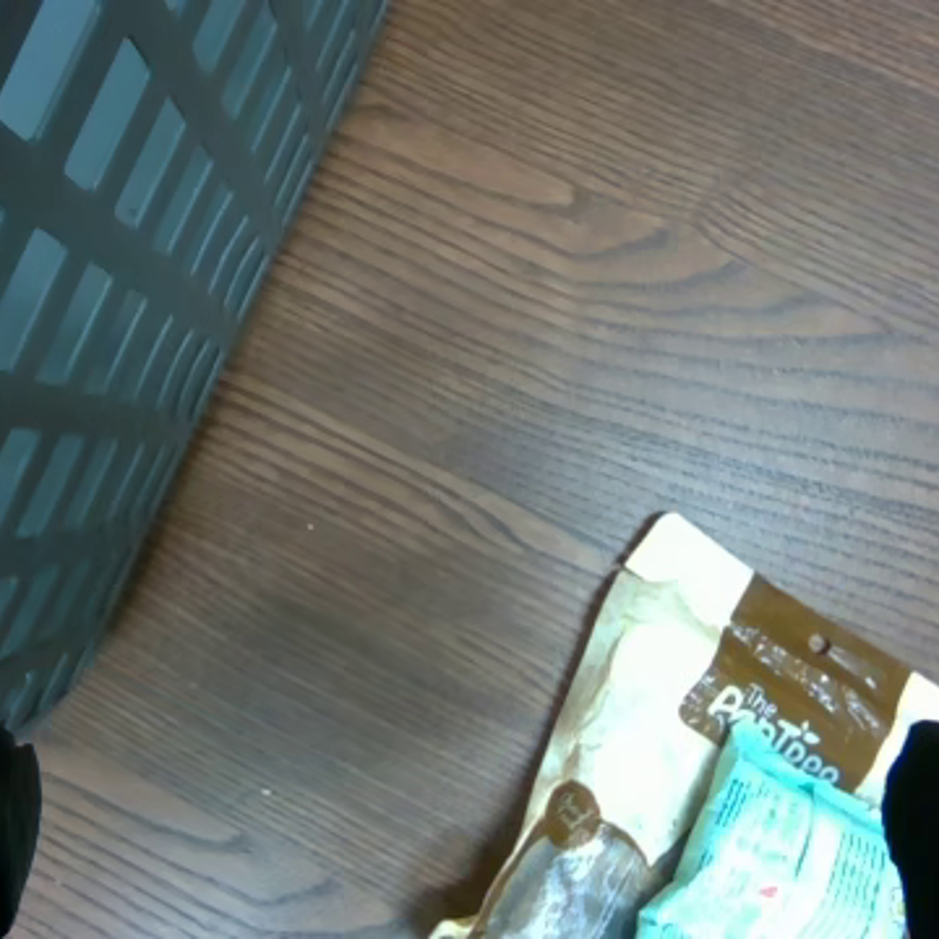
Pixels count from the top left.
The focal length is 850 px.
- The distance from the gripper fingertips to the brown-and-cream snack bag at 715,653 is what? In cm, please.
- 24.0 centimetres.
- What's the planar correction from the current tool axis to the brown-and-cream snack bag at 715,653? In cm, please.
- Right 10.4 centimetres; down 12.3 centimetres.
